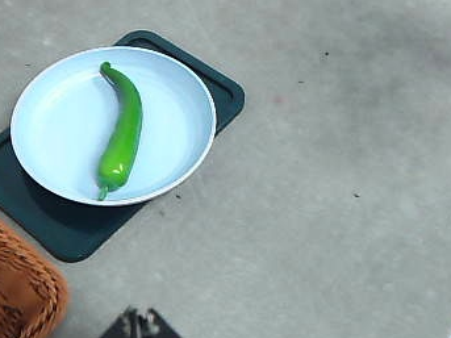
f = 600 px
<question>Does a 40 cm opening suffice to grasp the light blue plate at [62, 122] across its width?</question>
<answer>yep</answer>
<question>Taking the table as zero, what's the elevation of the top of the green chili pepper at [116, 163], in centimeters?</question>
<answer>approx. 2.8 cm</answer>
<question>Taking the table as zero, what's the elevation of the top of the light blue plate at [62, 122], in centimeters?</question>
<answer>approx. 1.8 cm</answer>
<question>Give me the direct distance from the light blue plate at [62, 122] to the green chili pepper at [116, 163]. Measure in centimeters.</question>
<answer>approx. 9.5 cm</answer>
